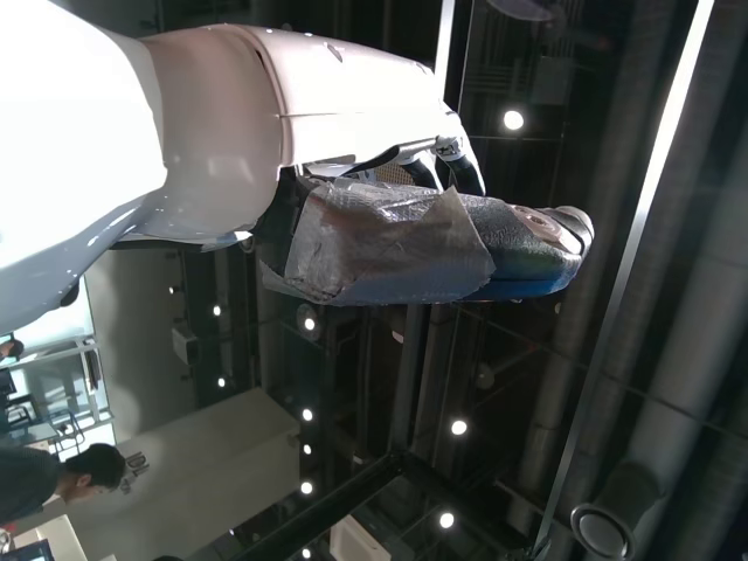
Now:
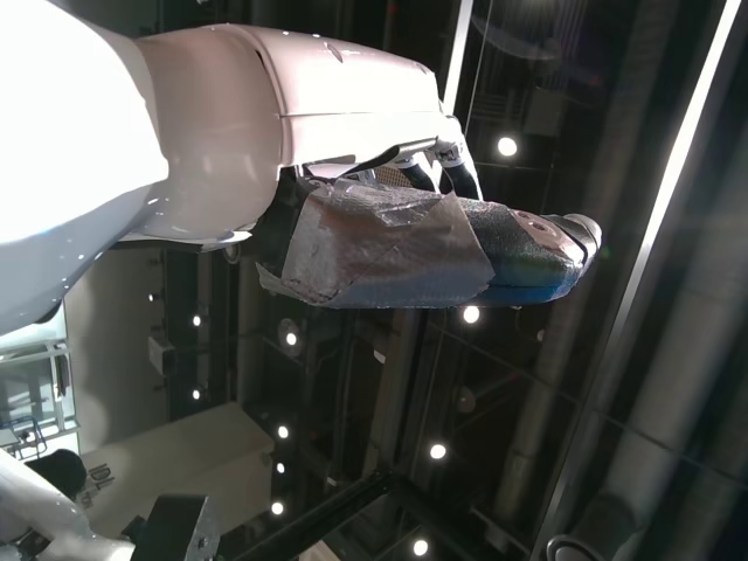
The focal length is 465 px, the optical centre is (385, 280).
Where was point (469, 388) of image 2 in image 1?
[487, 364]
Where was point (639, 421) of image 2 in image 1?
[660, 389]
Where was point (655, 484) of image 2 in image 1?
[678, 451]
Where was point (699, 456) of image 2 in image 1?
[722, 421]
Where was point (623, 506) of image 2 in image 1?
[646, 473]
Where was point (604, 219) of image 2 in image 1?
[617, 186]
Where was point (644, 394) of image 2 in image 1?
[664, 362]
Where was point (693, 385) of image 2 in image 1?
[714, 351]
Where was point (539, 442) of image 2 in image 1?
[560, 414]
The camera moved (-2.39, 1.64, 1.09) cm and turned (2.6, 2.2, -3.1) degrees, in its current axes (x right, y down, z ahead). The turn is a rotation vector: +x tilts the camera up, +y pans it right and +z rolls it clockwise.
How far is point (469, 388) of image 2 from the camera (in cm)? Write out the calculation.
Match in image 1: (487, 364)
Lens distortion: small
With the camera's turn undone = (487, 364) rotated by (-2.6, -2.2, 3.1) degrees = (464, 390)
Shift in x = 464 - 469 = -5 px, too small to triangulate
Estimated depth ~ 309.2 cm
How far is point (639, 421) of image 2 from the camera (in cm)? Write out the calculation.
Match in image 1: (660, 389)
Lens distortion: small
With the camera's turn undone = (660, 389) rotated by (-2.6, -2.2, 3.1) degrees = (633, 423)
Shift in x = 633 - 639 = -6 px, too small to triangulate
Estimated depth ~ 241.0 cm
